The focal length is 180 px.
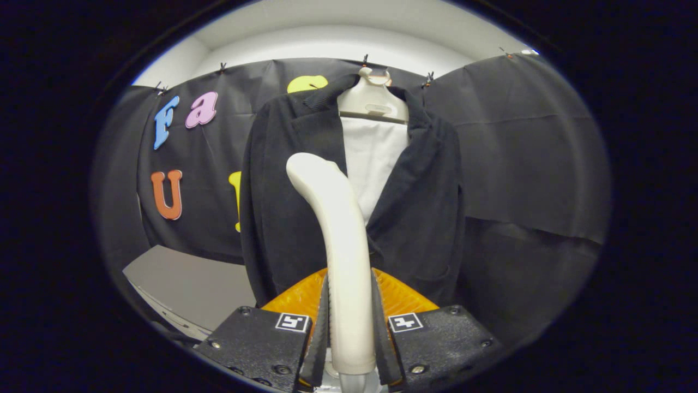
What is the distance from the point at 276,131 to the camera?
0.717 ft

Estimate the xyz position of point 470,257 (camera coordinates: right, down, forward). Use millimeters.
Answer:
(431, 246, 510)

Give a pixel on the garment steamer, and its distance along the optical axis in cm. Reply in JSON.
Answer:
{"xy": [341, 245], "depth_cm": 11.1}

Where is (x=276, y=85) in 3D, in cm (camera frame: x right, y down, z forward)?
(-34.4, -58.5, 55.8)

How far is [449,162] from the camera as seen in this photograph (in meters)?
0.286

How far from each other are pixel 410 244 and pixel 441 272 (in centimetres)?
11.1

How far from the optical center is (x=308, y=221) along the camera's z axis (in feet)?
0.730

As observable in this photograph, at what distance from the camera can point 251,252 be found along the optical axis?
244 mm

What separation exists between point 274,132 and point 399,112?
0.218 m

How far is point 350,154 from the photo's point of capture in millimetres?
245

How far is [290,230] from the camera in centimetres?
22.1

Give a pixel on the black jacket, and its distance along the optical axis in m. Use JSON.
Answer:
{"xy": [425, 218], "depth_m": 0.274}

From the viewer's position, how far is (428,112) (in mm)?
293

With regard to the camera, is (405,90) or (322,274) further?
(405,90)

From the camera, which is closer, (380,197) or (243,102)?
(380,197)

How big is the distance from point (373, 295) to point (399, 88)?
1.234 ft

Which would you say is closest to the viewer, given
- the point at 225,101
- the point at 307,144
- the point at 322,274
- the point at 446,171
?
the point at 322,274

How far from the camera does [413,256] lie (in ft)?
0.902

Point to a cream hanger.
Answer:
[373,101]

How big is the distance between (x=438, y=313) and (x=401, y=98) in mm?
372
